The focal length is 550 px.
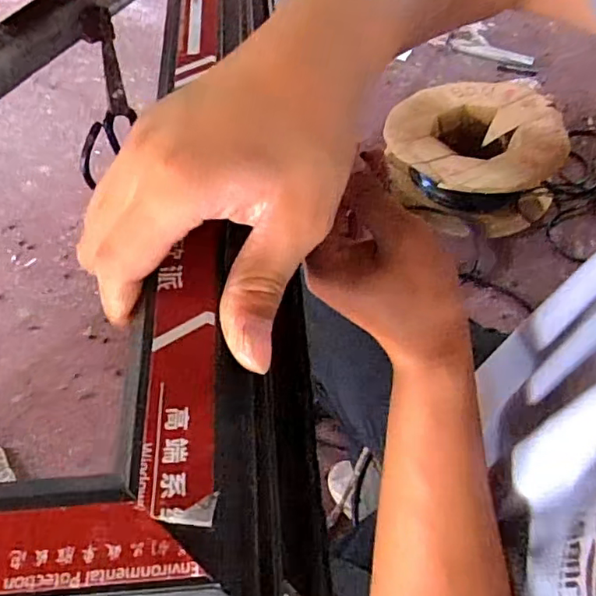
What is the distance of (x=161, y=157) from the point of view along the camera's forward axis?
0.634 ft

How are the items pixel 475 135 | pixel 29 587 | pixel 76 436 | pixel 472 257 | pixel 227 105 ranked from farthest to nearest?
pixel 475 135 → pixel 472 257 → pixel 76 436 → pixel 227 105 → pixel 29 587

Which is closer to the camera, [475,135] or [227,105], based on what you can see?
[227,105]

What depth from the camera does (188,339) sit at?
206mm

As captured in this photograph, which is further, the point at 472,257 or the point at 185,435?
the point at 472,257

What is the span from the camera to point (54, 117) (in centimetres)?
184.7

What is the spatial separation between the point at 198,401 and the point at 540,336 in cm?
26.9

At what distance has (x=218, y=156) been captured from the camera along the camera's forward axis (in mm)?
191

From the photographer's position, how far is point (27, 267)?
146.4cm

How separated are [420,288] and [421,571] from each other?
0.15 metres

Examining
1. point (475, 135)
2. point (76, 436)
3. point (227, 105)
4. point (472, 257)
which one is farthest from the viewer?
point (475, 135)

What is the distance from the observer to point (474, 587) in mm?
294

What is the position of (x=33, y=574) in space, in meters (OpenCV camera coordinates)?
(-0.079, 0.082, 0.161)

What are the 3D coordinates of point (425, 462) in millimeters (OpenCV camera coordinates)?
(73, 93, 311)

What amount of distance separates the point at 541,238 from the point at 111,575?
152.6 centimetres

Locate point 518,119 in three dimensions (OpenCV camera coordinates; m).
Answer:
(0.619, -0.501, 1.534)

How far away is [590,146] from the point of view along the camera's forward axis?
170.3 centimetres

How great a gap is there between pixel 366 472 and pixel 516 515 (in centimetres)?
37.2

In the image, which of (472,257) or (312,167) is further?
(472,257)

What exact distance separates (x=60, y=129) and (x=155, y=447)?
1.92 m

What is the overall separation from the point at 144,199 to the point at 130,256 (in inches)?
0.87

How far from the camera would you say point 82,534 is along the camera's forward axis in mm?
167

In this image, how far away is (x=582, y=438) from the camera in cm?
29.5
